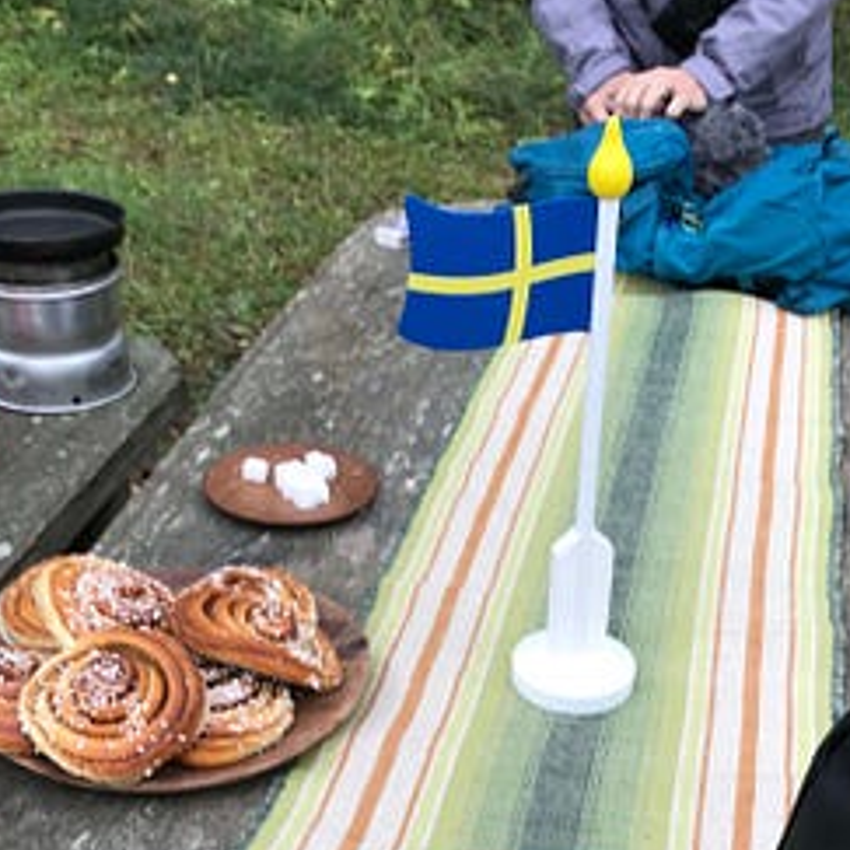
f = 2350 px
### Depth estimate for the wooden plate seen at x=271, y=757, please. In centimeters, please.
130.8 centimeters

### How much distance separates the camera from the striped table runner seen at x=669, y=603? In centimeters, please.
152.1 centimeters

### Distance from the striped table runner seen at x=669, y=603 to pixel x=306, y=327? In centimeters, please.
50.1 centimeters

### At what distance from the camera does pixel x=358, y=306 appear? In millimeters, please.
1927 millimeters

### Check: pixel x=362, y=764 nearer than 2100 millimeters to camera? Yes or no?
yes

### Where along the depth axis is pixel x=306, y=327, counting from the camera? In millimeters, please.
1873 millimeters

